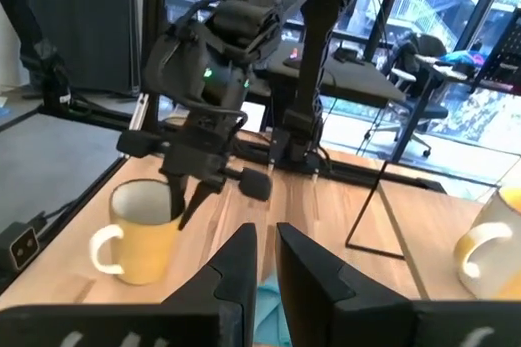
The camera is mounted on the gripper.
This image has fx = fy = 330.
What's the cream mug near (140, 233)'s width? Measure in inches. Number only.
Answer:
3.3
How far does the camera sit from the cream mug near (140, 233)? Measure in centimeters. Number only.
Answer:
37.7
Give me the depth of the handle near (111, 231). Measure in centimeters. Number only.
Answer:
37.6
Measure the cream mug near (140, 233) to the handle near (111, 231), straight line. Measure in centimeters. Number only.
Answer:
3.4
